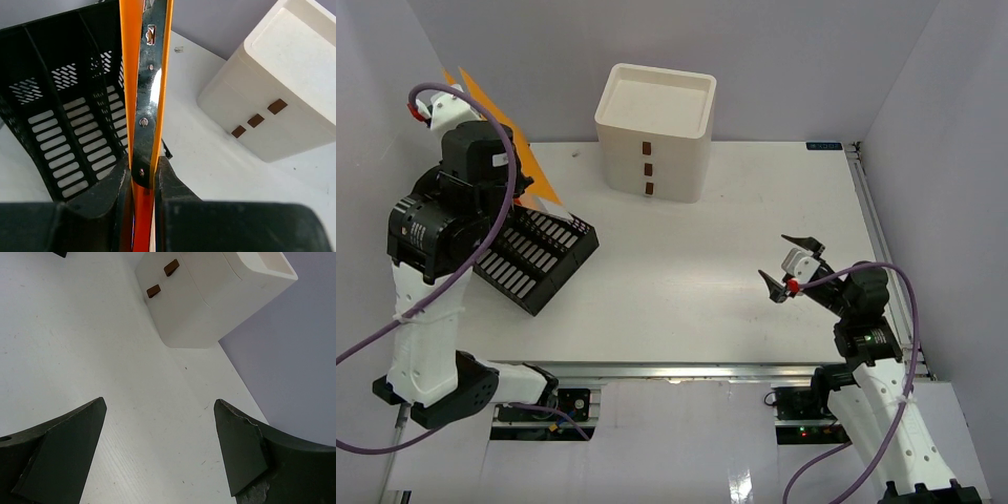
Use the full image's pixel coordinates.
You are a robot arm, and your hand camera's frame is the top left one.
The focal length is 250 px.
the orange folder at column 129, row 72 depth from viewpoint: 12.8 centimeters
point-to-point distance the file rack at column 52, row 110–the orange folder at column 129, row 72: 53.7 centimeters
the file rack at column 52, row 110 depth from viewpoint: 59.8 centimeters
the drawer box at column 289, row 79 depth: 48.7 centimeters
